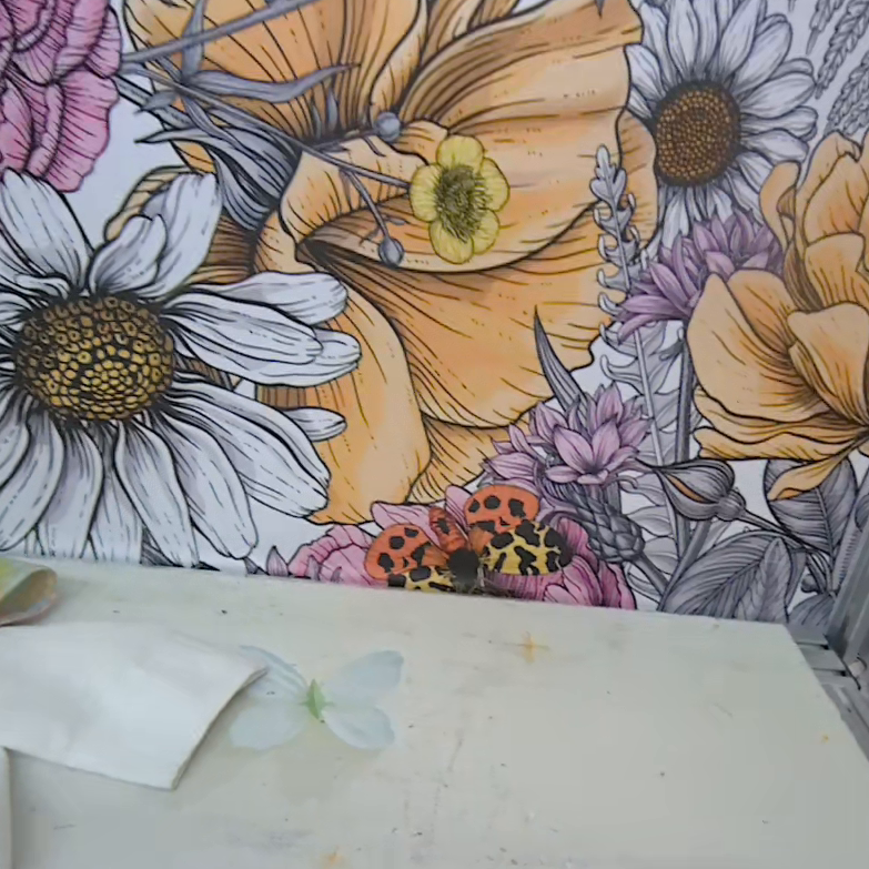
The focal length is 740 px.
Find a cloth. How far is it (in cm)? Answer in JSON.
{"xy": [100, 697], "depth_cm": 39.1}
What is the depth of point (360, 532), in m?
0.549
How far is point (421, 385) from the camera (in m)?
0.501
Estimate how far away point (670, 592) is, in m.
0.585
